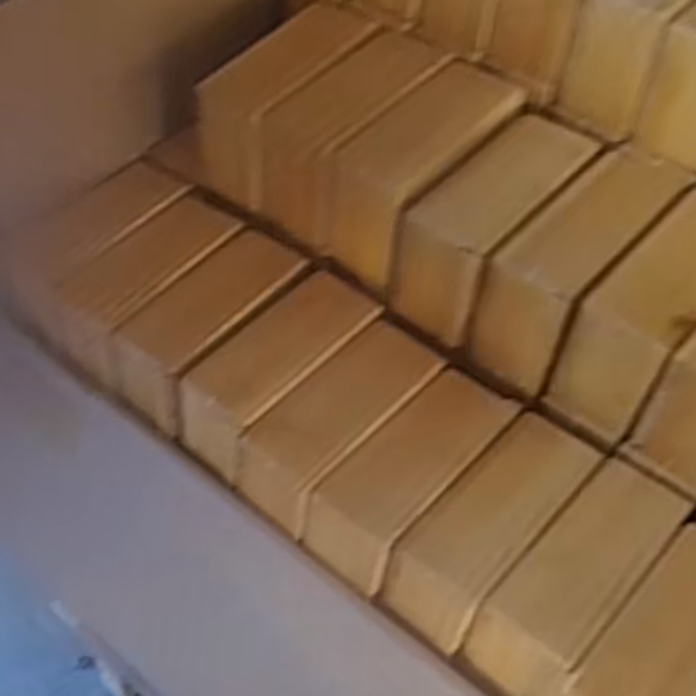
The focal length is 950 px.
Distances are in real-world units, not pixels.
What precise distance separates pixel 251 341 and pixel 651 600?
250mm

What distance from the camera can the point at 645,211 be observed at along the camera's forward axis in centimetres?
56.7

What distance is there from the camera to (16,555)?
1046 millimetres

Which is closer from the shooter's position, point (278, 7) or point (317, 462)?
point (317, 462)

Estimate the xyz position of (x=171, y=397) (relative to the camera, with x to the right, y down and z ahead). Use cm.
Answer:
(-10.4, 2.9, 54.5)

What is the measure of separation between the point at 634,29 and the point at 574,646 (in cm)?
33.0

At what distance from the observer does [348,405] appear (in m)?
0.544

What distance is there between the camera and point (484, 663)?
50.3 cm

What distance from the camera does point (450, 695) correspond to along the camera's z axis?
49.4 centimetres

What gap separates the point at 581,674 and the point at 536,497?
0.319ft

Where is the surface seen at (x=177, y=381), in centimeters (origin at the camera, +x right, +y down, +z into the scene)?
(-9.8, 2.0, 53.6)

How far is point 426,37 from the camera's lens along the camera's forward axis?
2.128 ft

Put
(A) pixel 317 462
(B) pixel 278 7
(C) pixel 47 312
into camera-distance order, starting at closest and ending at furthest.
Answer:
(A) pixel 317 462 < (C) pixel 47 312 < (B) pixel 278 7

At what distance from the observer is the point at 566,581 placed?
490 mm

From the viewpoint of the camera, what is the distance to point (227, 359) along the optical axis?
54.5 centimetres

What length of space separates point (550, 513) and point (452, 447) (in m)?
0.061

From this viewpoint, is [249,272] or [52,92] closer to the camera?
[52,92]

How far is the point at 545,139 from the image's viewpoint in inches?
23.91

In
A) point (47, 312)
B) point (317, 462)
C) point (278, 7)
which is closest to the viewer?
point (317, 462)

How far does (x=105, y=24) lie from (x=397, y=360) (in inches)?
10.21

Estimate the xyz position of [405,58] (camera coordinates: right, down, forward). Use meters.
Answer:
(0.033, -0.180, 0.622)

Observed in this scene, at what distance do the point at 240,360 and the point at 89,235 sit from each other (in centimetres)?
13.5
